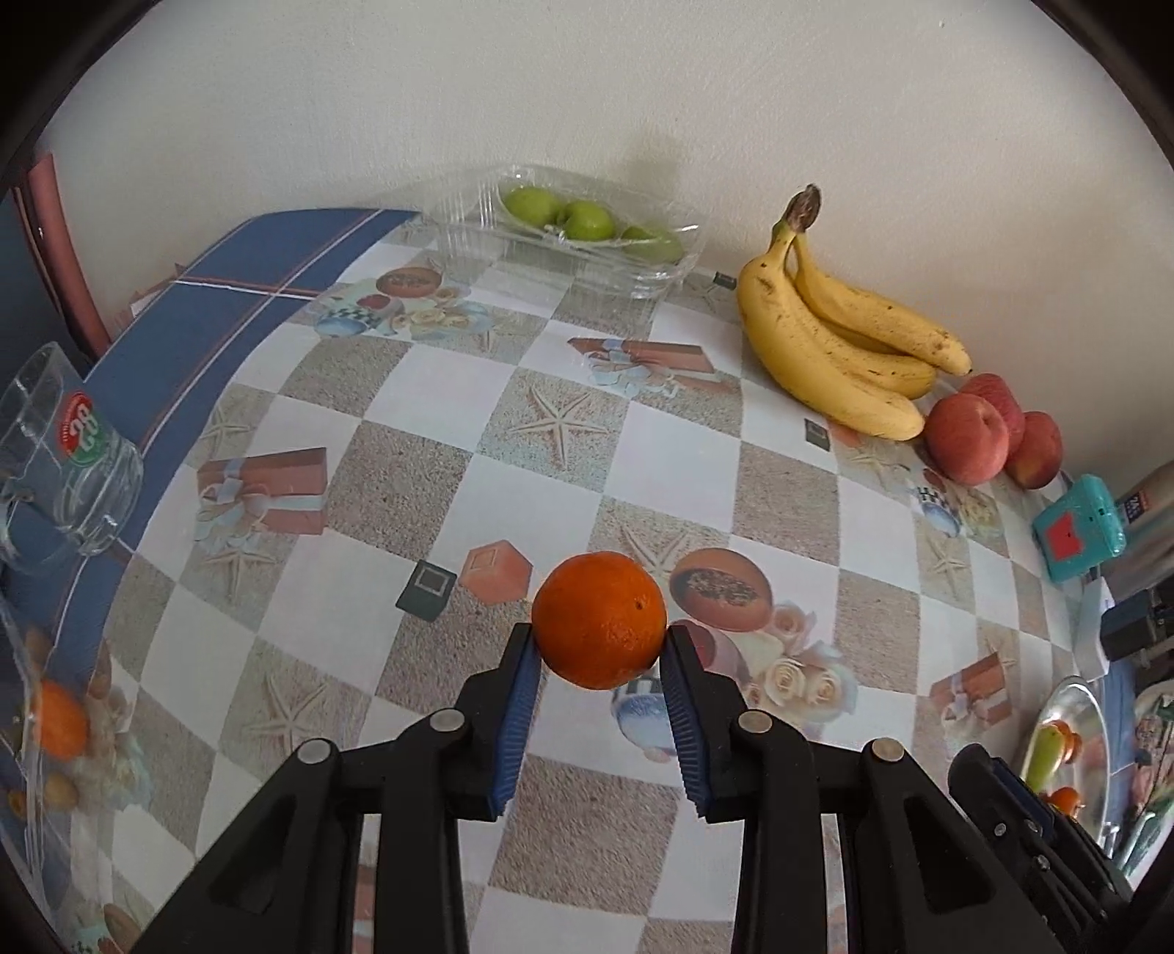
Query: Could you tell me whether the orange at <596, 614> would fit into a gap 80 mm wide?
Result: Yes.
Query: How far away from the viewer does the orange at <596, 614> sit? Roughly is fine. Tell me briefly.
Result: Estimated at 105 mm.
